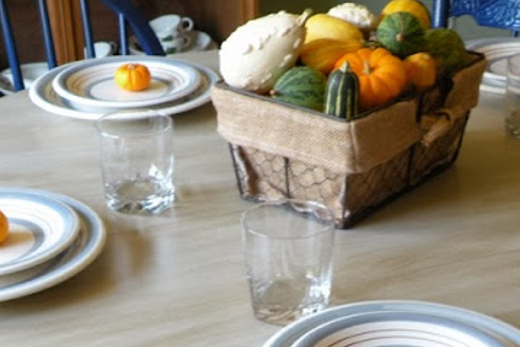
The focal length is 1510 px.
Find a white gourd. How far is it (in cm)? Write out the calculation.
Position in the image: (262, 50)
Opposite edges: (224, 80), (310, 12)
Apparent span = sqrt((310 - 224)^2 + (80 - 12)^2) = 110 px
Real span: about 11.2 cm
Depth = focal length * real span / apparent span = 1510 * 11.2 / 110 = 153.7 cm
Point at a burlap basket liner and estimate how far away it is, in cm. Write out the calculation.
Position in the image: (337, 132)
Opposite edges: (221, 132), (477, 100)
Apparent span = sqrt((477 - 221)^2 + (132 - 100)^2) = 258 px
Real span: about 26.4 cm
Depth = focal length * real span / apparent span = 1510 * 26.4 / 258 = 154.5 cm
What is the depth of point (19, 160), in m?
1.744
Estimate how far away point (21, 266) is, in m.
1.455
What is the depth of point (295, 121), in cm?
152.9
